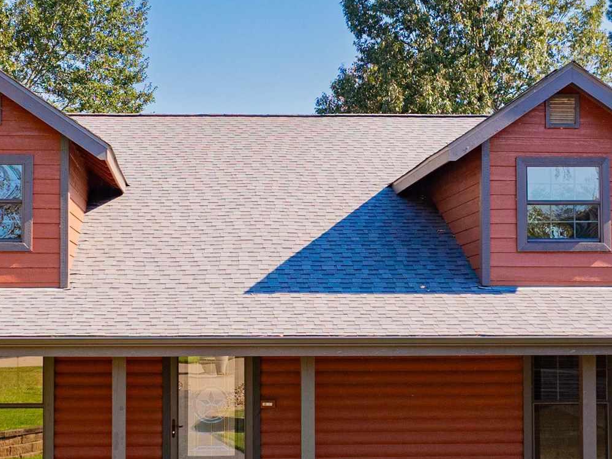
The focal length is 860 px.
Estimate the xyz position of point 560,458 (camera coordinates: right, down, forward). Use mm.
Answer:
(3237, 2938, 10997)

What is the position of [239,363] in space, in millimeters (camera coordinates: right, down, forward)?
(-1035, 2082, 13105)

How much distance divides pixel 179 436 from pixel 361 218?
420 centimetres

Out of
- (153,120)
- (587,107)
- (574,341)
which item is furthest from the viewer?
(153,120)

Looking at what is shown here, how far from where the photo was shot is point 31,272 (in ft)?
35.0

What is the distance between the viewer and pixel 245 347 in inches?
375

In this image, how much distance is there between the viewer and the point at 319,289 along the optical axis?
1090cm

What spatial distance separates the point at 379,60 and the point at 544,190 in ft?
56.6

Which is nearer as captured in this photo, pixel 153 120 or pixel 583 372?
pixel 583 372

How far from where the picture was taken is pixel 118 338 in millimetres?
9304

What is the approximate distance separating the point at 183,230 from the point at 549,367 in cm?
527

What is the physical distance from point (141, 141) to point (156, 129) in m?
0.61

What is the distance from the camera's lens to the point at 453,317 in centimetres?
1032

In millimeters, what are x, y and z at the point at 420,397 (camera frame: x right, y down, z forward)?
(1426, 2141, 10856)

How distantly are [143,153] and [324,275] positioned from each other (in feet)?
14.7

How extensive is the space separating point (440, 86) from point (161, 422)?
16.8 metres

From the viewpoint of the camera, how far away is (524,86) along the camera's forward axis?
2525 centimetres

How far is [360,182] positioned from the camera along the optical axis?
45.3 ft

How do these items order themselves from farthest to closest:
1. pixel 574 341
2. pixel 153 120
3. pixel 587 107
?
pixel 153 120 → pixel 587 107 → pixel 574 341

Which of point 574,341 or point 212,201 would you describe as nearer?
point 574,341

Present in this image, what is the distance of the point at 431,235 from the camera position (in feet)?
40.9

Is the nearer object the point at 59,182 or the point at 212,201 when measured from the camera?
the point at 59,182

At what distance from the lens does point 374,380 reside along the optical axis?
10.8 m
